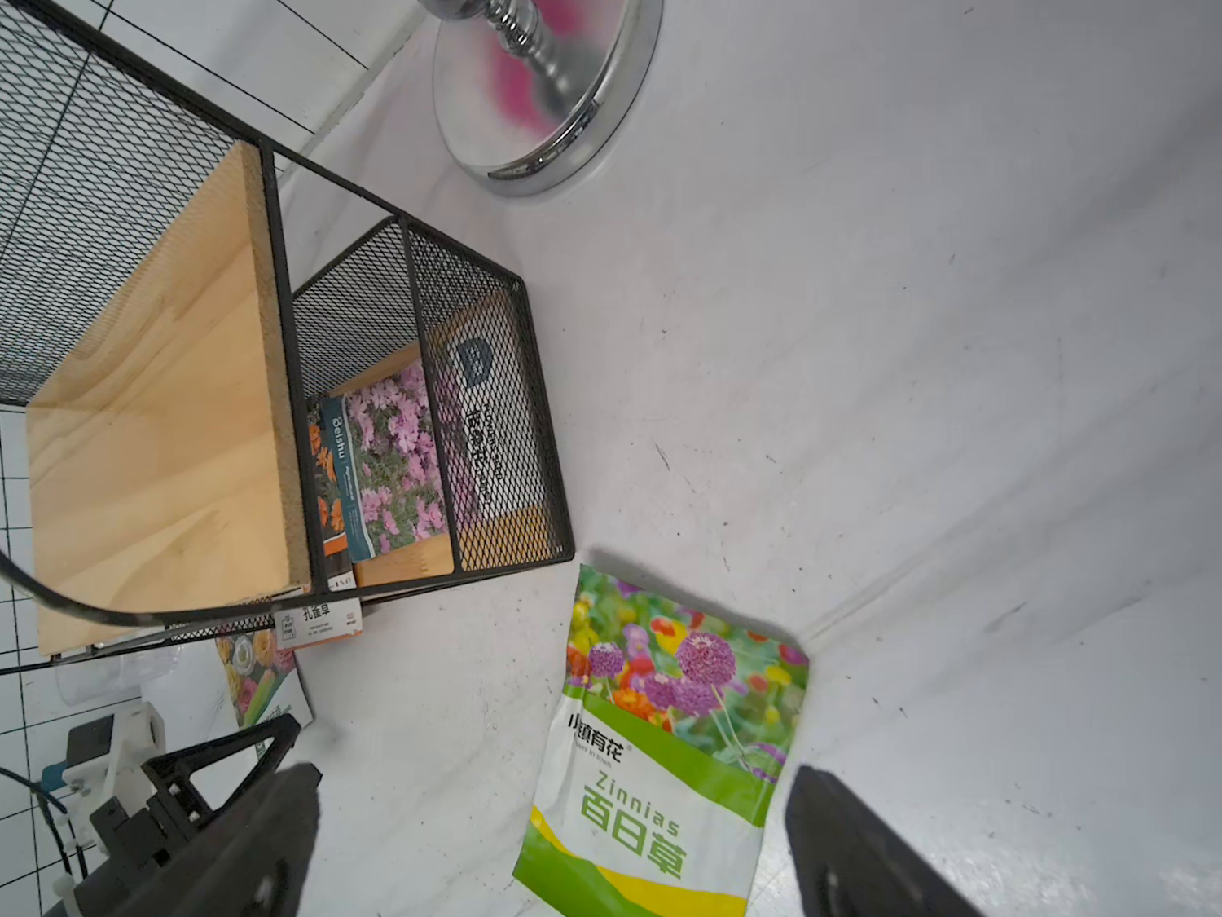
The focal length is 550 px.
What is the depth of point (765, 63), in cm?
25.0
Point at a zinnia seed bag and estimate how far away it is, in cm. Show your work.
Location: (677, 715)
Edges: (546, 751), (766, 811)
Apparent size = sqrt((766 - 546)^2 + (811 - 751)^2) = 228 px
Real size: about 11.6 cm
Depth = focal length * real size / apparent size = 550 * 11.6 / 228 = 28.0 cm
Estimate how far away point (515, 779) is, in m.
0.33
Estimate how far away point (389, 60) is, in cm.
39.9
